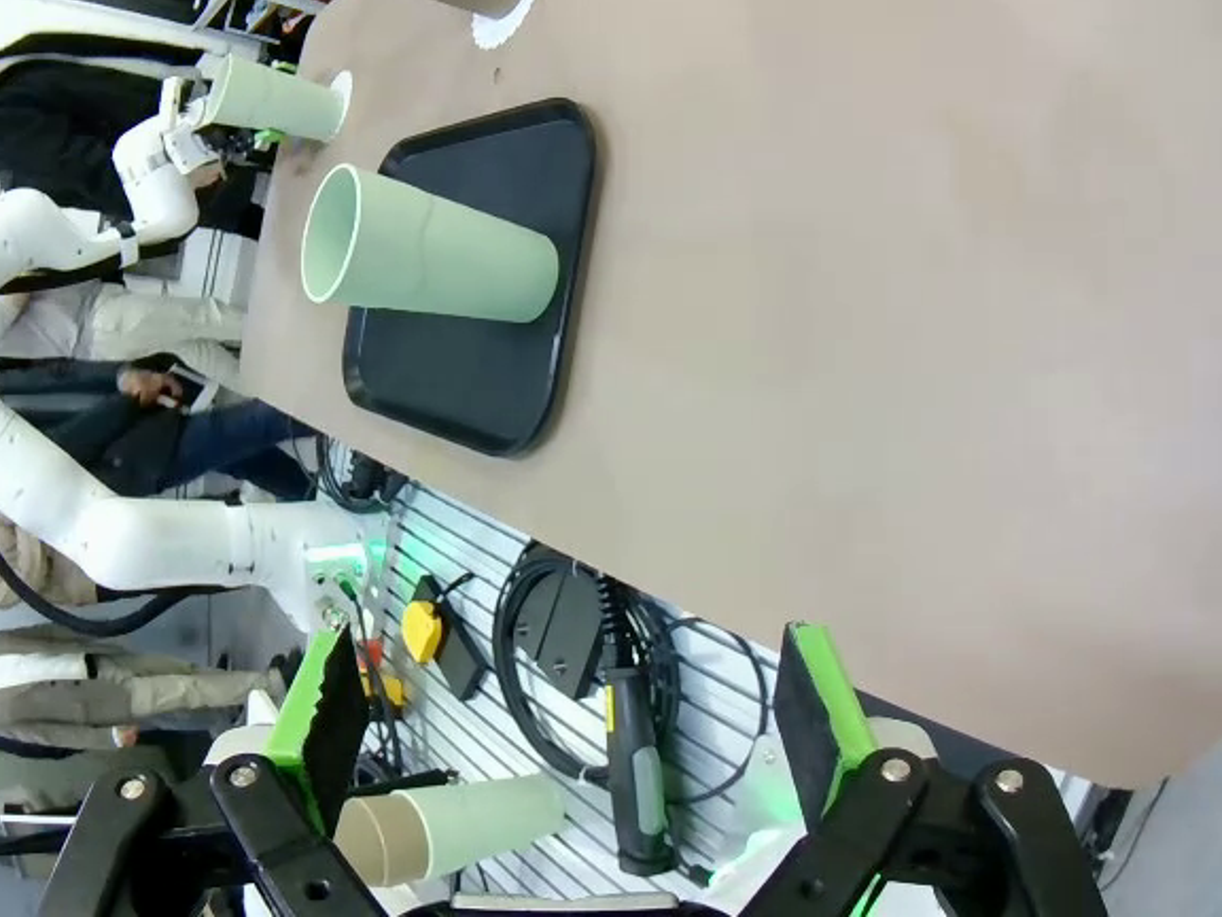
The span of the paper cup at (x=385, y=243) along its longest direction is 17.2 cm.
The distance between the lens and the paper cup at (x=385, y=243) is 43.0 cm.
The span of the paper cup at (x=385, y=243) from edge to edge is 7.4 cm.
